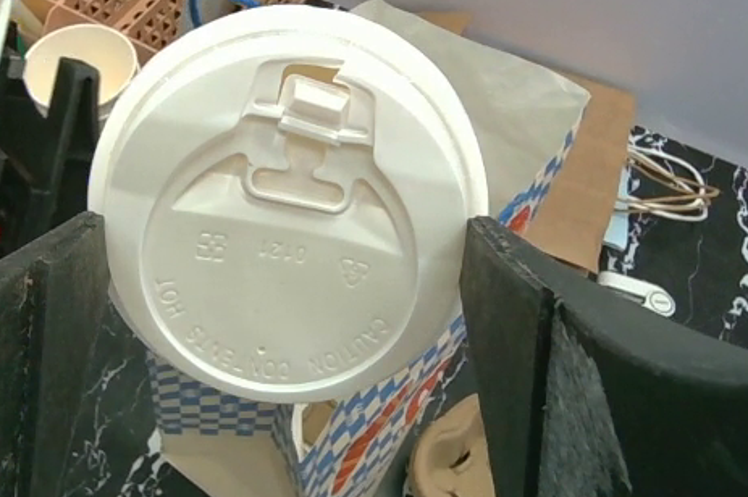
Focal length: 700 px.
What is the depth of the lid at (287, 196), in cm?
14.8
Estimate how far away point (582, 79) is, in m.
0.773
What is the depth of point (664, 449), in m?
0.064
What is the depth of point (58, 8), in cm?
69.5
